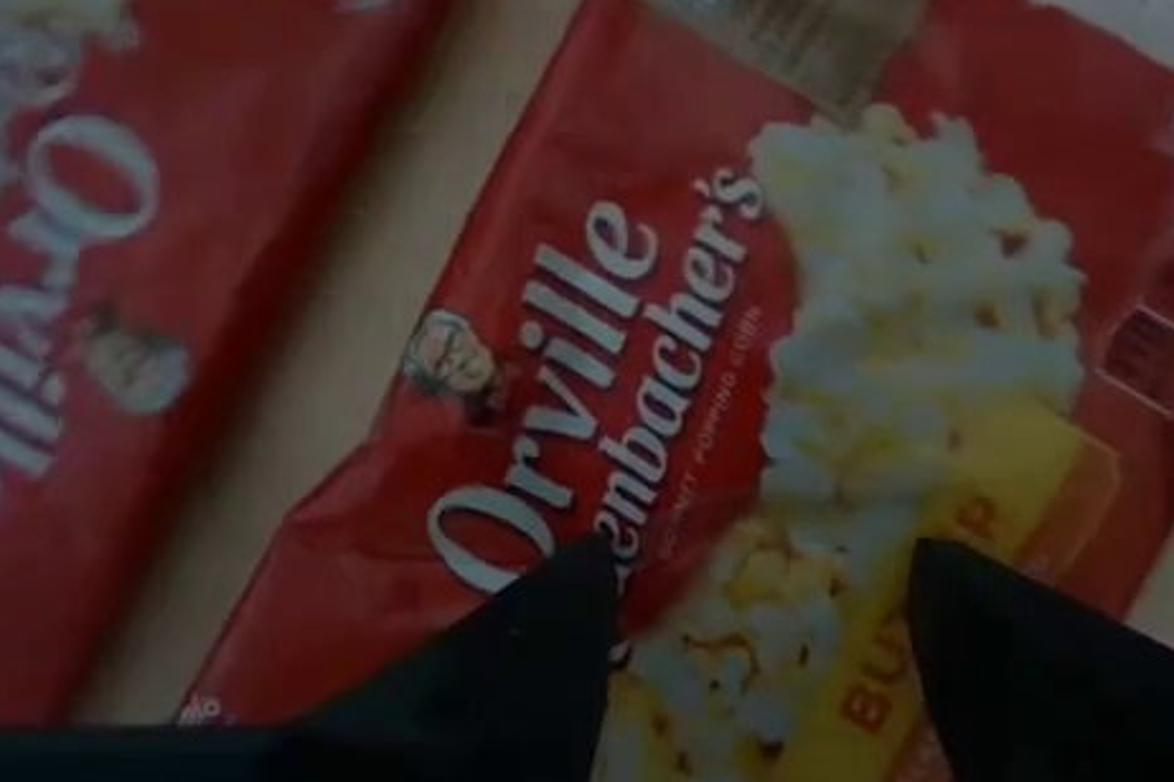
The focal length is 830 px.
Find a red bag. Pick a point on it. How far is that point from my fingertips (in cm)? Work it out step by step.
Where the fingertips would meet: at (770, 578), depth ≈ 11.0 cm
Red bag: at (910, 222), depth ≈ 10.5 cm
Forward = object depth − fingertip depth = 10.5 − 11.0 = -0.5 cm
Right of the fingertips ≈ 1.8 cm
Down from the fingertips ≈ -4.6 cm
Straight-line distance = √(forward² + right² + down²) = √((-0.5)² + 1.8² + (-4.6)²) = 5.0 cm
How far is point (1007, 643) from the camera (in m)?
0.08
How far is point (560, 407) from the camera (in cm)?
10.3
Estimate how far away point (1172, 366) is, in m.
0.11
